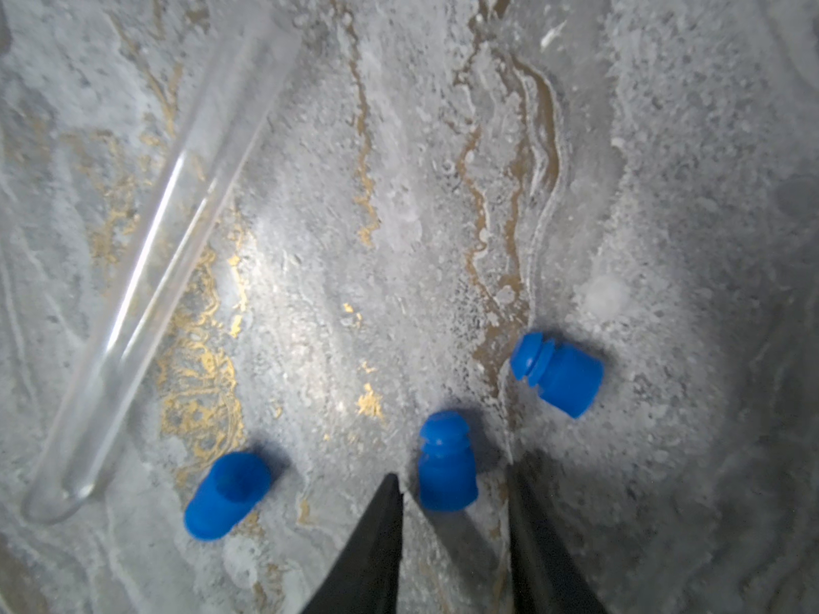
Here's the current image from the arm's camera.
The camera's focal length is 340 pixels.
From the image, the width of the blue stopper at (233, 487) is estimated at 1.5 cm.
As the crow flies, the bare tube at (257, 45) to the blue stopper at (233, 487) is 11.2 cm.
